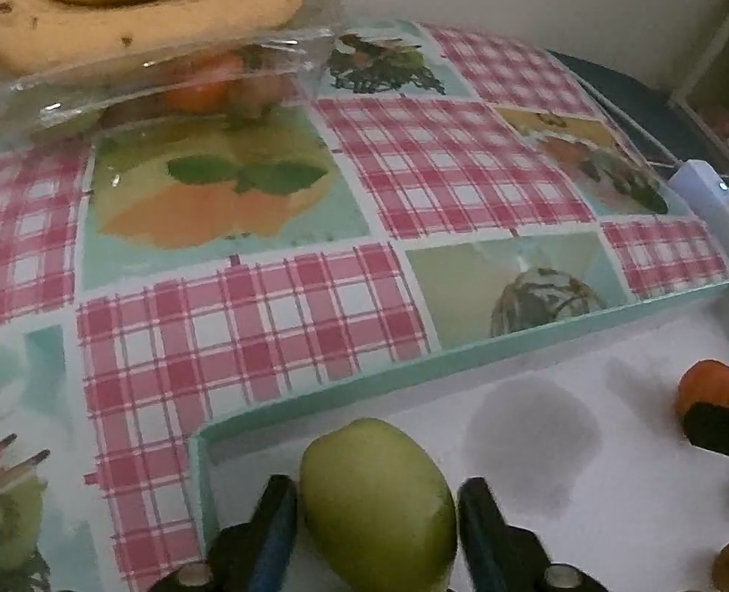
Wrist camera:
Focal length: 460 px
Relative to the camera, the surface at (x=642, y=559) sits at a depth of 13.4 cm.
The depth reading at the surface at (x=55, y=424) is 12.5 cm.
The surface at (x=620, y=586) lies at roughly 12.7 cm from the camera.
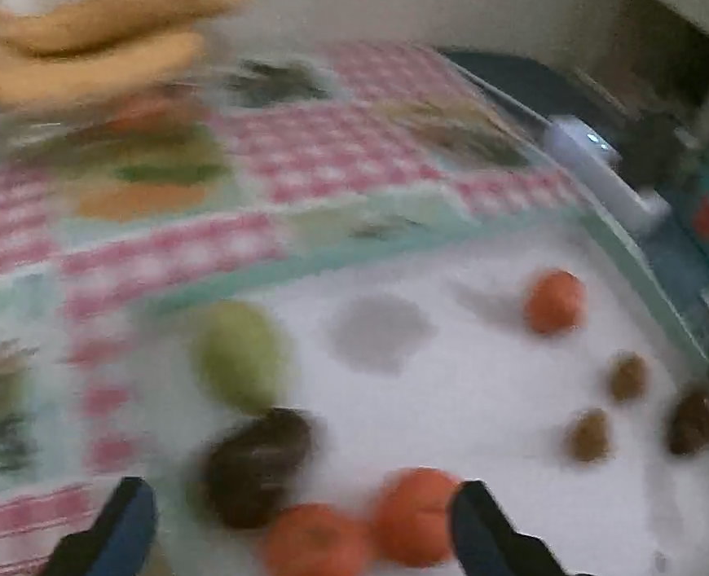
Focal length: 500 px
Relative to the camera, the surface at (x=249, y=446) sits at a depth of 16.6 cm.
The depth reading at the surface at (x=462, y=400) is 23.4 cm.
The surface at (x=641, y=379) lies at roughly 24.0 cm from the camera.
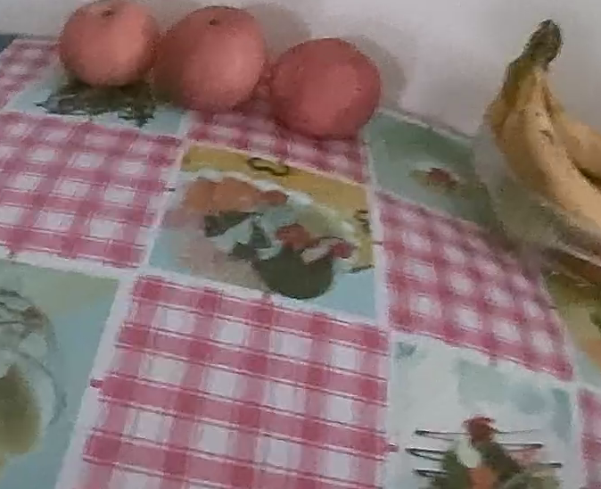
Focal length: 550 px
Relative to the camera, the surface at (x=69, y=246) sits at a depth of 25.2 cm.
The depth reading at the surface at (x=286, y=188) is 33.1 cm.
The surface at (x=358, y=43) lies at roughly 44.4 cm from the camera.
